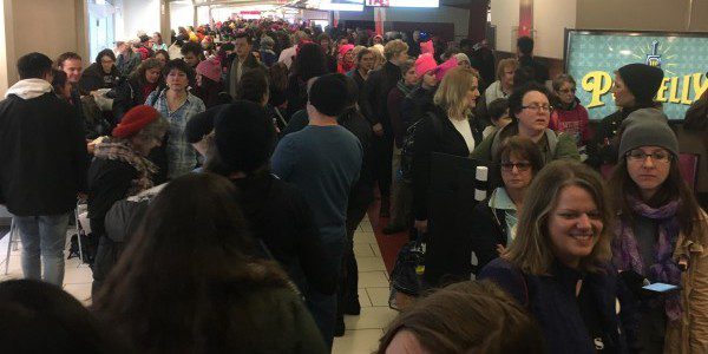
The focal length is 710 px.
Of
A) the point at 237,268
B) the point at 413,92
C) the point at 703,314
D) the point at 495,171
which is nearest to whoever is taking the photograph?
the point at 237,268

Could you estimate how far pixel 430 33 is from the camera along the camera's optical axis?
57.8 feet

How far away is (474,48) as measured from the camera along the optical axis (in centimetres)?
1107

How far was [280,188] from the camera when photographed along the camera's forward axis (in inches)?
99.6

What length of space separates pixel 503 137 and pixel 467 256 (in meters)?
0.78

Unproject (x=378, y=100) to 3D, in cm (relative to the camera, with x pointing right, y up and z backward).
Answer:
(25, 79, -746)

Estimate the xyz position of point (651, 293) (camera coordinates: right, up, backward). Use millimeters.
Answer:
(1033, -403, -2479)

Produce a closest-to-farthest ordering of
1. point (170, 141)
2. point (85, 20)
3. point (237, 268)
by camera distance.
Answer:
point (237, 268)
point (170, 141)
point (85, 20)

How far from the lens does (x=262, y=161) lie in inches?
96.7

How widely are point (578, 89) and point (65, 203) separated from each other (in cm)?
461

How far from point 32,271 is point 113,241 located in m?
2.12

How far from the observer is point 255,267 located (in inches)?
69.1

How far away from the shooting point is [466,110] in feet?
15.5

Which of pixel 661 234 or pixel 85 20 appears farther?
pixel 85 20

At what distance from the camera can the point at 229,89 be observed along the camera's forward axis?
800 cm

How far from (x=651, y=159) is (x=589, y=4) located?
5.24m

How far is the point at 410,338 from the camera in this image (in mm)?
1106

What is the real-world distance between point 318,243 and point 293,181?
718mm

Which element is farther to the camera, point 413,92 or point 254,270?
point 413,92

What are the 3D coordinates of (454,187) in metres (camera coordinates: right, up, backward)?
(0.56, -0.06, -3.94)

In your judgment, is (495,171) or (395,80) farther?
(395,80)

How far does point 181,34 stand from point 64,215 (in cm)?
1042

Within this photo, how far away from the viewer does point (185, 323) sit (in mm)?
1562
